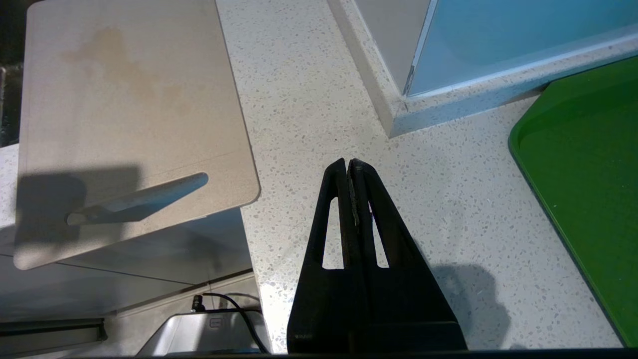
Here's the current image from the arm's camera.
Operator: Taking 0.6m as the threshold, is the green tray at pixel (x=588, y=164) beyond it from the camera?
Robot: no
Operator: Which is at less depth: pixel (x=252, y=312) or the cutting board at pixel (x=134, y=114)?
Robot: The cutting board at pixel (x=134, y=114) is closer.
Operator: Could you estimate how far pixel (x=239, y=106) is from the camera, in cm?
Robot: Roughly 35.7cm.
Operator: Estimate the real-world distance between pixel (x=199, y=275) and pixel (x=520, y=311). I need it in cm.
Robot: That's roughly 80.5cm.
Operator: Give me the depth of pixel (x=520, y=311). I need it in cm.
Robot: Around 26.8cm.
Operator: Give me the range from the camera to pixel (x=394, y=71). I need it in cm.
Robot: It's 29.5cm away.
